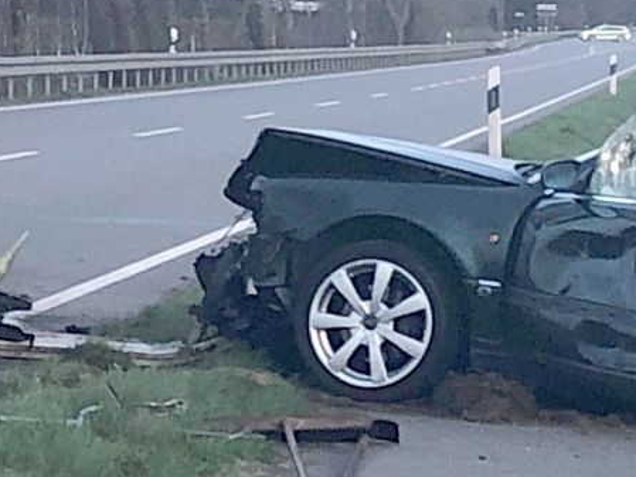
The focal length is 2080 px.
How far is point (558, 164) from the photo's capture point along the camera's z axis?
8.28 metres

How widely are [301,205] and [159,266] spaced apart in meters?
4.17

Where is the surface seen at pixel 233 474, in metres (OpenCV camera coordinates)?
(-0.27, 0.76, 6.68)

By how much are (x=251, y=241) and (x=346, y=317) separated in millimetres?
596

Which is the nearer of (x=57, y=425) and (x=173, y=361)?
(x=57, y=425)

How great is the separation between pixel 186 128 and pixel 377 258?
64.0 feet

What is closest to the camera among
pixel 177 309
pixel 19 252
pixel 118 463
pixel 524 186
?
pixel 118 463

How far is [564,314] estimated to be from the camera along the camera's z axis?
786 centimetres

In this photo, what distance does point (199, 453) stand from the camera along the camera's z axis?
6.83 meters

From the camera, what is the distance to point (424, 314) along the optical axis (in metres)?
8.03

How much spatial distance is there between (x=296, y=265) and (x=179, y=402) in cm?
102

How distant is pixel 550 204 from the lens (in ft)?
26.2

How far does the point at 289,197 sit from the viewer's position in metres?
8.28

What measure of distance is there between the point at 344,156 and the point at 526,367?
1.13 m

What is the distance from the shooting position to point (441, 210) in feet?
26.5

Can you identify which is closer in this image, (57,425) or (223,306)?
(57,425)

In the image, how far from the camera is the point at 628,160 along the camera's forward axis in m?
8.08

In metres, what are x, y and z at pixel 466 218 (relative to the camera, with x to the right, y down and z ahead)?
(0.57, -0.08, 8.03)

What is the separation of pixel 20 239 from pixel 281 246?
4333 mm

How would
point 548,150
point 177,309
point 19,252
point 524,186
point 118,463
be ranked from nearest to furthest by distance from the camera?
point 118,463 → point 524,186 → point 177,309 → point 19,252 → point 548,150

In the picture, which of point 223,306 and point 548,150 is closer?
point 223,306

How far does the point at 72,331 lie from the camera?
9.63 metres

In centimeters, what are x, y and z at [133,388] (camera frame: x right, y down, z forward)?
(-68, 55, 769)
